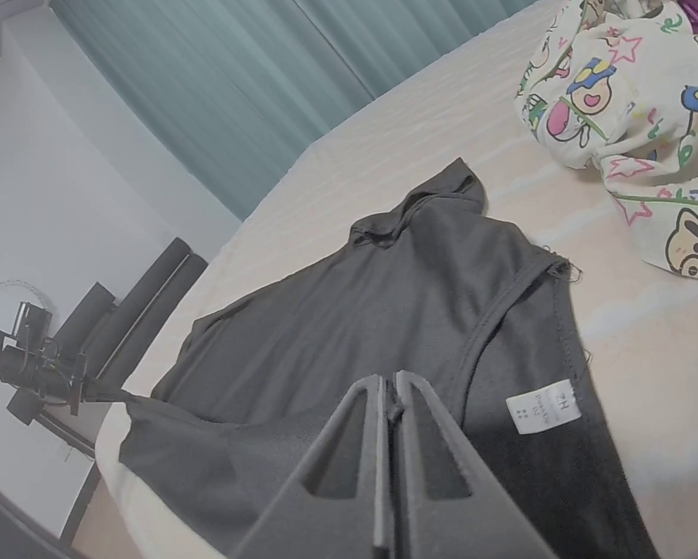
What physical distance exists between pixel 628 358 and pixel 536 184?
16.8cm

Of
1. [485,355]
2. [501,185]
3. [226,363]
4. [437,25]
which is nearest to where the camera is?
[485,355]

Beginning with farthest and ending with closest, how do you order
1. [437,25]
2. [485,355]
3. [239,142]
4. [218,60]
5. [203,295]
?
[239,142], [218,60], [437,25], [203,295], [485,355]

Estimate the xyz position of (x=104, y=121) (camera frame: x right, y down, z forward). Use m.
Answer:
(-1.902, -1.085, 1.823)

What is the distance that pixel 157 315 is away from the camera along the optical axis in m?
1.976

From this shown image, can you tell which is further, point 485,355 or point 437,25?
point 437,25

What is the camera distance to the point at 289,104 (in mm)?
1656

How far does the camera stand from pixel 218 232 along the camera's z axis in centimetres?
249.4

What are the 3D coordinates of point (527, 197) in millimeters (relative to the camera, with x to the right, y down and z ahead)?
(150, -65, 226)

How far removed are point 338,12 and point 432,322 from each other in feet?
5.312

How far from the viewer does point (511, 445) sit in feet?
0.415

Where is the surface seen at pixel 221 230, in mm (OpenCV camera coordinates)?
(-1085, -381, 2511)

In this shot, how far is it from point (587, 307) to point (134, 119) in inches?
113.56

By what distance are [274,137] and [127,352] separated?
1.666m

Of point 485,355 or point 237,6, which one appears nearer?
point 485,355

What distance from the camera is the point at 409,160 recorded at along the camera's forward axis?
1.463 feet

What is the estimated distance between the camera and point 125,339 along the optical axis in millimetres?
1780

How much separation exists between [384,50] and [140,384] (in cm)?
162.6

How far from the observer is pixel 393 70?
4.327ft

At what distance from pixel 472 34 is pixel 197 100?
1785 mm

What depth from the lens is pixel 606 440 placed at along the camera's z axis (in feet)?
0.338

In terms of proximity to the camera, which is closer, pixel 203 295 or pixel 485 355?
pixel 485 355

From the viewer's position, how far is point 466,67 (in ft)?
1.987
